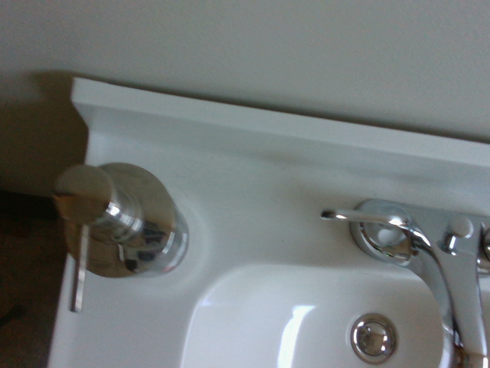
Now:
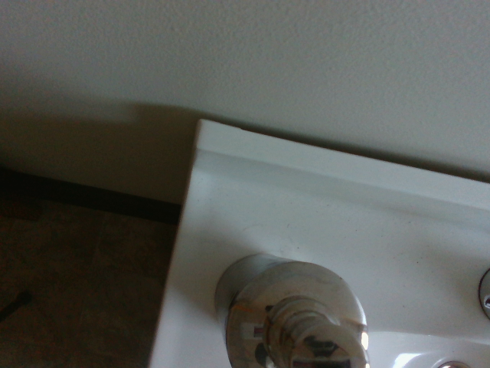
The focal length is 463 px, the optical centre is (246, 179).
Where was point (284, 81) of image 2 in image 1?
[106, 26]
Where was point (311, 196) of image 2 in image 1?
[197, 150]
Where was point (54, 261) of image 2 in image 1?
[44, 276]
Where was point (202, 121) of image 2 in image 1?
[77, 80]
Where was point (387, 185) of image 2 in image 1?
[239, 126]
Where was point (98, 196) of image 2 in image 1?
hidden
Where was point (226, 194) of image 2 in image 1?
[121, 152]
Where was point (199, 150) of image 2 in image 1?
[76, 105]
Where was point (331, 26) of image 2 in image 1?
out of view
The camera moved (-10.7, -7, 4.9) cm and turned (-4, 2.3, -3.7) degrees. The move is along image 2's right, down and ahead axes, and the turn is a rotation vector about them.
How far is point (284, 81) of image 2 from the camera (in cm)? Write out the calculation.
In image 1: (106, 26)
Lens distortion: small
Corrected for the turn = (106, 26) rotated by (4, -2.3, 3.7) degrees = (93, -23)
Disparity in x = 93 - 284 = -191 px
Pixels from centre = 93 - 246 = -153 px
Depth = (focal length * move right - pixels from centre * move ahead) / disparity = (463 * (-10.7) - (-153) * 4.9) / (-191) = (-4954.1 - (-749.7)) / (-191) = -4204.4 / (-191) = 22.0 cm
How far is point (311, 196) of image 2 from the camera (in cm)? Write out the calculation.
In image 1: (197, 150)
Lens distortion: small
Corrected for the turn = (197, 150) rotated by (4, -2.3, 3.7) degrees = (181, 113)
Disparity in x = 181 - 311 = -130 px
Pixels from centre = 181 - 246 = -65 px
Depth = (focal length * move right - pixels from centre * move ahead) / disparity = (463 * (-10.7) - (-65) * 4.9) / (-130) = (-4954.1 - (-318.5)) / (-130) = -4635.6 / (-130) = 35.7 cm
